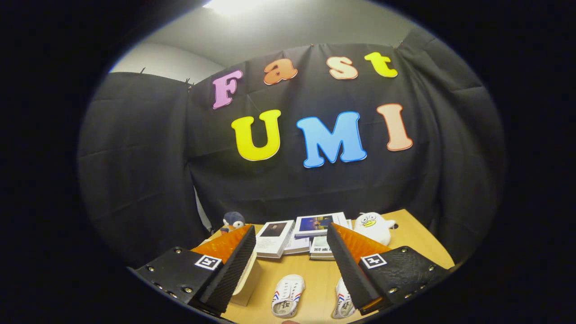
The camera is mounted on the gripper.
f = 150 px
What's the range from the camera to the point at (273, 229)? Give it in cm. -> Somewhere near 62 cm.
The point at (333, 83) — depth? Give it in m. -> It's 0.65 m away.
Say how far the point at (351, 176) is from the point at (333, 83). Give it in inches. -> Just about 23 in.
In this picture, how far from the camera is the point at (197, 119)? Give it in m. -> 0.86 m from the camera.
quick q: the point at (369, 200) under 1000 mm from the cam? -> yep
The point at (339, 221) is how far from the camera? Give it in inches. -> Close to 23 in.
